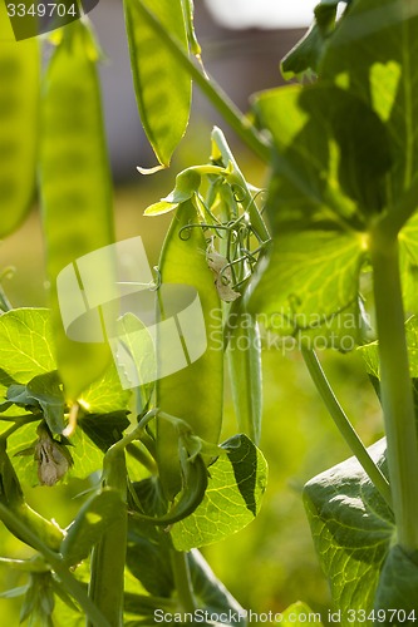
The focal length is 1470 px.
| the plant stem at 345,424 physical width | 0.3 cm. |
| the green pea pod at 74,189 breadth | 1.3 cm. |
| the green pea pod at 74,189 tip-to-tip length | 7.6 cm. |
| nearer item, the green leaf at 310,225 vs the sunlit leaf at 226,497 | The green leaf. |
